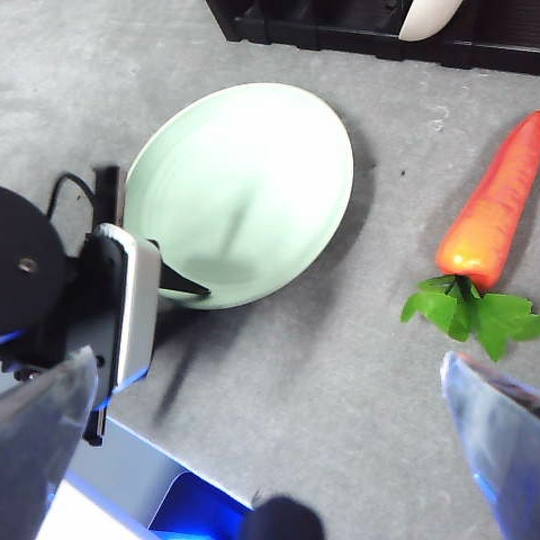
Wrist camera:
- In the left-right direction, how far is the carrot located at [489, 215] from the fingers?
- Right: 133 mm.
- Is the green plate located at [243, 191] on the left or right of the gripper as seen in the photo?
- Left.
- Would the gripper still be short of the green plate located at [243, 191] after advancing 400 mm in the direction it points?
- Nope.
- From the tips of the fingers, how far forward along the approach axis is the carrot located at [489, 215]?
- ~186 mm.
